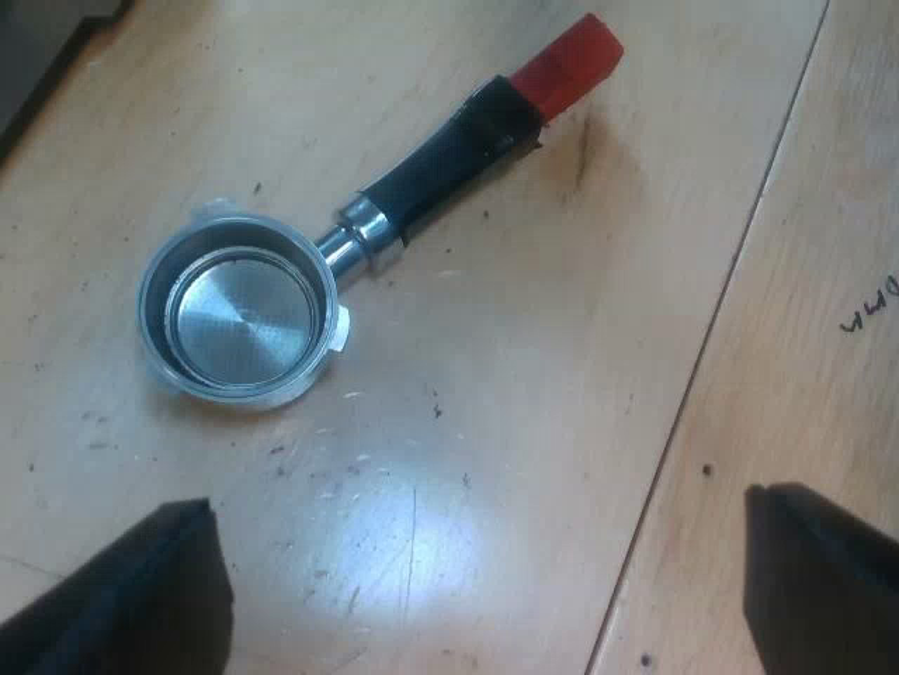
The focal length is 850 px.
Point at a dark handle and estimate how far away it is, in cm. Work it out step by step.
Position in the image: (497, 123)
Edge pixels: (387, 218), (525, 100)
Size in pixels = √((525 - 387)² + (218 - 100)²) = 182 px
Actual size ≈ 6.8 cm
Distance = focal length × actual size / size in pixels = 850 × 6.8 / 182 = 31.8 cm
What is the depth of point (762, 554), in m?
0.116
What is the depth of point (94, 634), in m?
0.083
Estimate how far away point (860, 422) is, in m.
0.324
